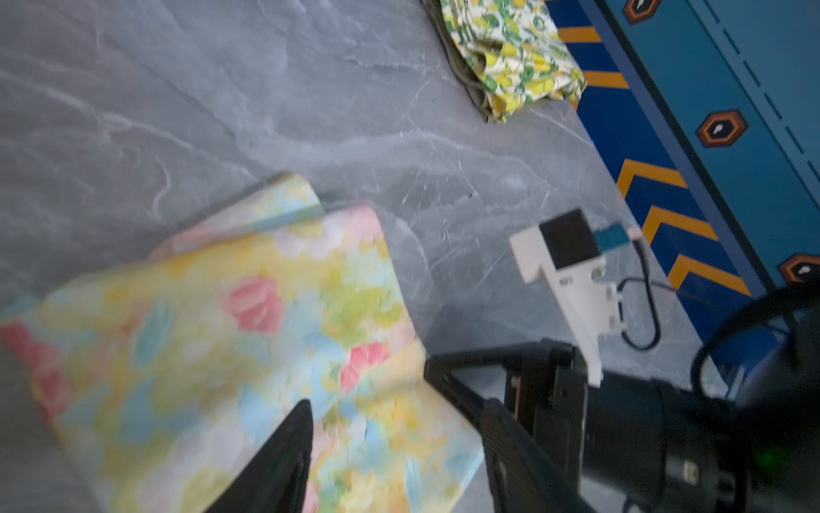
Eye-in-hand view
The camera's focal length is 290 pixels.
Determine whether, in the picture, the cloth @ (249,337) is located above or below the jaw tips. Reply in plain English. In the picture, the cloth @ (249,337) is above the jaw tips.
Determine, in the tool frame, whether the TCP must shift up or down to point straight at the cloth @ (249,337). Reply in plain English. To aim directly at the cloth @ (249,337), the end effector must shift, in its own frame, down.
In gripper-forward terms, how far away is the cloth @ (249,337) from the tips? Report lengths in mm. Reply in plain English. Only counting the approach direction, the cloth is forward of the fingertip plane by 68 millimeters.
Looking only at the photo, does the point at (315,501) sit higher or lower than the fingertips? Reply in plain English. The point at (315,501) is lower in the photo.
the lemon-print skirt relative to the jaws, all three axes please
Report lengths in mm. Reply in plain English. The hand-frame displacement from the fingertips to the lemon-print skirt is 117 millimeters right, 127 millimeters up and 301 millimeters forward.
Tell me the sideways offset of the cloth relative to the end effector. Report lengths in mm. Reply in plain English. The left-right offset of the cloth with respect to the end effector is 90 millimeters left.
